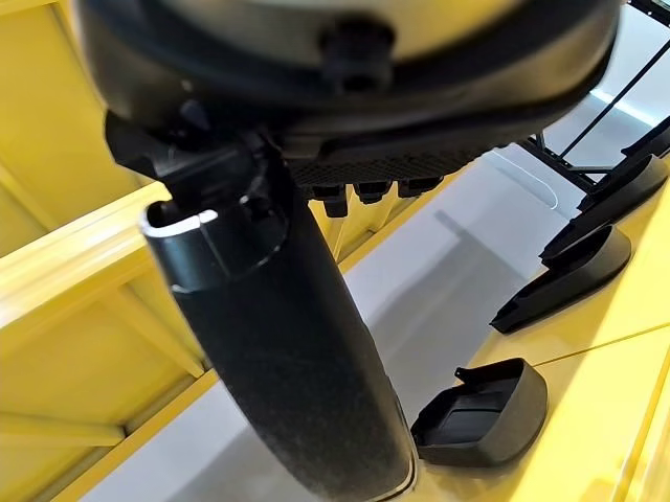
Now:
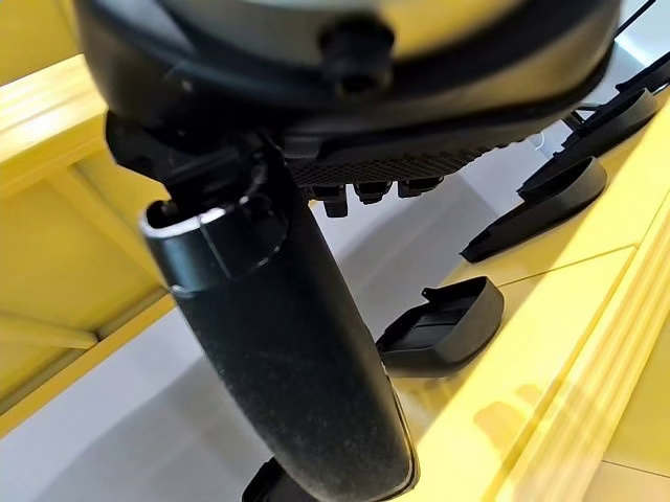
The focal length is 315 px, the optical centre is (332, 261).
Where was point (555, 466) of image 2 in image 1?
out of view
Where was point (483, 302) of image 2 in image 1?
[524, 389]
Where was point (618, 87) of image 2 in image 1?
[624, 151]
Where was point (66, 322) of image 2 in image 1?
[97, 419]
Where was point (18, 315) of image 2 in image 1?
[54, 416]
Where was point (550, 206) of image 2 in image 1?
[576, 276]
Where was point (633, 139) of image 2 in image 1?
[649, 205]
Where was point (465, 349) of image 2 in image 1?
[512, 446]
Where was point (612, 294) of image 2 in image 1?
[662, 380]
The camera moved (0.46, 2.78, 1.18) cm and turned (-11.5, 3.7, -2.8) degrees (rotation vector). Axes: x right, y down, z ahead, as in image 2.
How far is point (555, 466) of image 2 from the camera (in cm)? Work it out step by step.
In image 1: out of view, so can't triangulate
Estimated depth ≈ 20.6 cm
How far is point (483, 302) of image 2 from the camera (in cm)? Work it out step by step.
In image 1: (524, 389)
Lens distortion: small
Corrected for the turn = (524, 389) rotated by (11.5, -3.7, 2.8) degrees = (483, 325)
Parallax in y = 325 - 302 = 23 px
Pixels from centre = 325 - 261 = 64 px
Depth = (focal length * move down - pixels from centre * move ahead) / parallax = (315 * 2.78 - 64 * 1.18) / 23 = (875.7 - 75.52) / 23 = 800.18 / 23 = 34.8 cm
